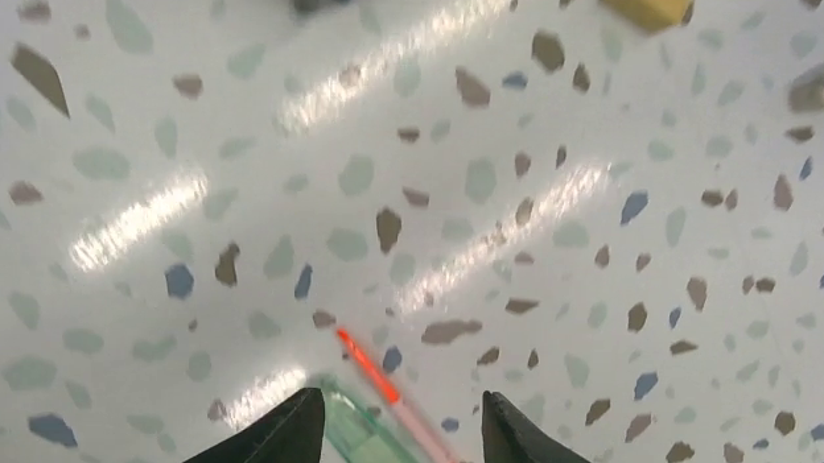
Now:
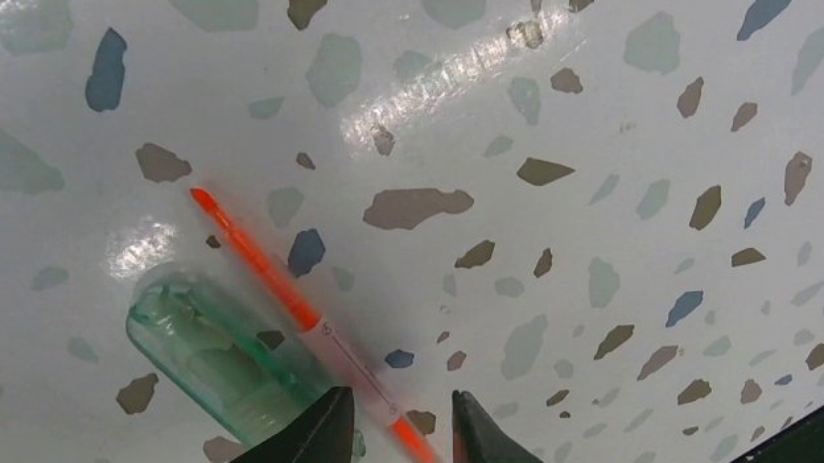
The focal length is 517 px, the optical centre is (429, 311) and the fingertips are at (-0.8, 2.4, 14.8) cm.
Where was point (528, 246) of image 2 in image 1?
[520, 350]
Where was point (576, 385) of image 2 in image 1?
[577, 445]
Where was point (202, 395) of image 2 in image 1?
[338, 442]
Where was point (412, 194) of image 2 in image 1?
[447, 324]
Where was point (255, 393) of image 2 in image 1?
[367, 440]
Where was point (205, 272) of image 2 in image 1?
[341, 373]
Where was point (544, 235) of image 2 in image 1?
[529, 341]
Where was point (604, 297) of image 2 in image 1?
[580, 380]
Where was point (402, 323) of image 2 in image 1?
[449, 401]
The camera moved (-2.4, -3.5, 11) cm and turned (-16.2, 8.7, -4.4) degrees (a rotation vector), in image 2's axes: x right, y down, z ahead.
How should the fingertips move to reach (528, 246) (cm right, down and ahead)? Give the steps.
Same point in image 1: (520, 350)
Lens distortion: small
Corrected for the turn = (520, 350) rotated by (16.2, -8.7, 4.4) degrees = (443, 206)
Shift in x = 443 - 528 = -85 px
Pixels from centre = 443 - 429 = 14 px
Depth = (focal length · move right - pixels from centre · move ahead) / shift = (517 · (-2.4) - 14 · 11) / (-85) = (-1240.8 - 154) / (-85) = -1394.8 / (-85) = 16.4 cm
Right of the camera = (x - centre x) · depth / focal length = (528 - 429) · 16.4 / 517 = 3.1 cm
Down from the camera = (y - centre y) · depth / focal length = (246 - 311) · 16.4 / 517 = -2.1 cm
Offset = (right, down, depth) - fingertips = (3.1, -2.1, 16.4) - (-0.8, 2.4, 14.8) = (3.9, -4.5, 1.6) cm
Between the fingers? no
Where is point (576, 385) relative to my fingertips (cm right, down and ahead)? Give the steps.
Same point in image 1: (577, 445)
Lens distortion: small
Corrected for the turn = (577, 445) rotated by (16.2, -8.7, 4.4) degrees = (487, 301)
Shift in x = 487 - 576 = -89 px
Pixels from centre = 487 - 429 = 58 px
Depth = (focal length · move right - pixels from centre · move ahead) / shift = (517 · (-2.4) - 58 · 11) / (-89) = (-1240.8 - 638) / (-89) = -1878.8 / (-89) = 21.1 cm
Right of the camera = (x - centre x) · depth / focal length = (576 - 429) · 21.1 / 517 = 6.0 cm
Down from the camera = (y - centre y) · depth / focal length = (385 - 311) · 21.1 / 517 = 3.0 cm
Offset = (right, down, depth) - fingertips = (6.0, 3.0, 21.1) - (-0.8, 2.4, 14.8) = (6.8, 0.6, 6.3) cm
Between the fingers? no
